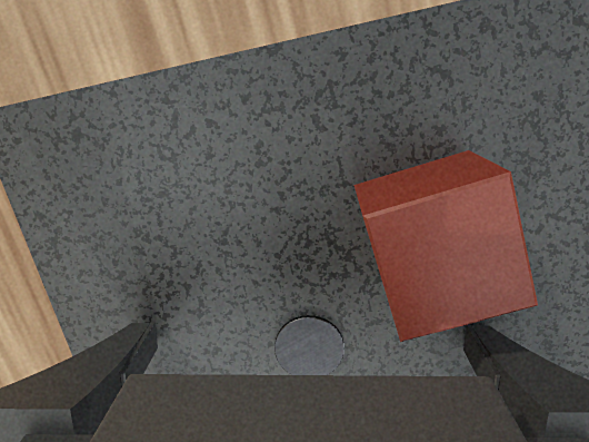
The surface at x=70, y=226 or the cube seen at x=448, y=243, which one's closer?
the cube seen at x=448, y=243
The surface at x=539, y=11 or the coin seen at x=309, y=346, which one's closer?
the surface at x=539, y=11
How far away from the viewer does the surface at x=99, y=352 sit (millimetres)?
approximately 147 millimetres
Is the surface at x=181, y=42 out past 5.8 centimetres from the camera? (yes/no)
yes
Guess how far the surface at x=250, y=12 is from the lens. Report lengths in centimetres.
approximately 14.0 centimetres
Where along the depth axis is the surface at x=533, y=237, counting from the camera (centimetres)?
approximately 15.4 centimetres
